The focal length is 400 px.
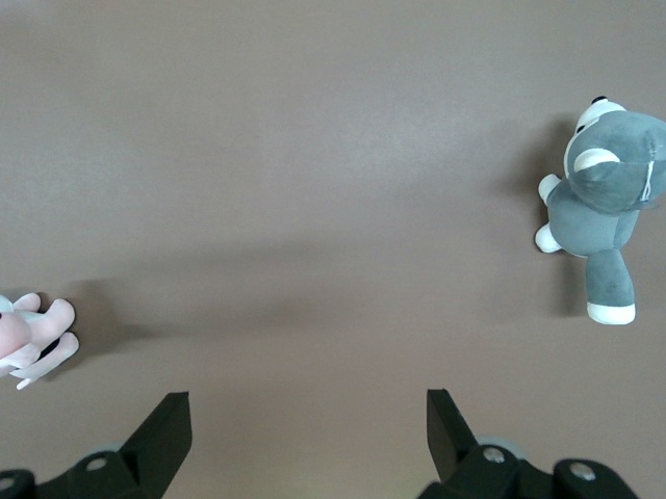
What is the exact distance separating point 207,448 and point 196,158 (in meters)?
0.463

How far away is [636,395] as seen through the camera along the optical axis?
62.5cm

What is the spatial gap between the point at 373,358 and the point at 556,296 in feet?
0.960

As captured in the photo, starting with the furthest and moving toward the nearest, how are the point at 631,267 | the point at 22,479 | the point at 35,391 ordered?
the point at 35,391
the point at 631,267
the point at 22,479

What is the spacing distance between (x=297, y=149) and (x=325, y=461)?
0.496 m

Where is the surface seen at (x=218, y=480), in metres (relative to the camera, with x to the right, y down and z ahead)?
(-0.195, 0.382, 0.663)

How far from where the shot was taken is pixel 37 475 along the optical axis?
663 millimetres

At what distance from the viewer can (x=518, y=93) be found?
559mm

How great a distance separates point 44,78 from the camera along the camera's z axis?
56.5cm

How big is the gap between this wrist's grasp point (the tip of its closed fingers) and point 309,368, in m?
0.482

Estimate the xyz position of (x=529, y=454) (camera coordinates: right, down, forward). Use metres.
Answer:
(0.313, 0.330, 0.645)

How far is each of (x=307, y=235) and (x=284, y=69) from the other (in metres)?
0.236

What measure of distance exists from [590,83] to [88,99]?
706 mm

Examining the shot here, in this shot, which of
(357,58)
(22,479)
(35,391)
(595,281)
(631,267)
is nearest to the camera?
(22,479)

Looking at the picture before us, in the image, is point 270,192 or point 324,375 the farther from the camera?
point 324,375

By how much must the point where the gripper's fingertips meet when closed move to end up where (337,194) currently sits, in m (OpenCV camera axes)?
(0.014, -0.142, 0.423)

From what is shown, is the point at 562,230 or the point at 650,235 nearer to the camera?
the point at 562,230

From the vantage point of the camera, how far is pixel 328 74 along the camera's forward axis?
559mm

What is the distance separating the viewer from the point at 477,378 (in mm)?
627

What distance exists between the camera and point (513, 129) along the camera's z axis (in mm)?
567

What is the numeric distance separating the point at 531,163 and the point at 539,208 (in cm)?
6.6

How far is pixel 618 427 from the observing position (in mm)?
634

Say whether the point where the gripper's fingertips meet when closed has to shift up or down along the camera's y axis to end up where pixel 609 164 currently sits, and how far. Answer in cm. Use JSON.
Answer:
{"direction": "up", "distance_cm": 15.2}

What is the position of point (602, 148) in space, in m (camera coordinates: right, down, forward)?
(0.290, -0.112, 0.434)

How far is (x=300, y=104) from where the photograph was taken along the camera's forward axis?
1.860ft

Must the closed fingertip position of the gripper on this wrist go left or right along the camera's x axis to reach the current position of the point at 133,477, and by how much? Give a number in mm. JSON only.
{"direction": "left", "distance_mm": 44}

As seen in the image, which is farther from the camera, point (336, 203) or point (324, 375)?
point (324, 375)
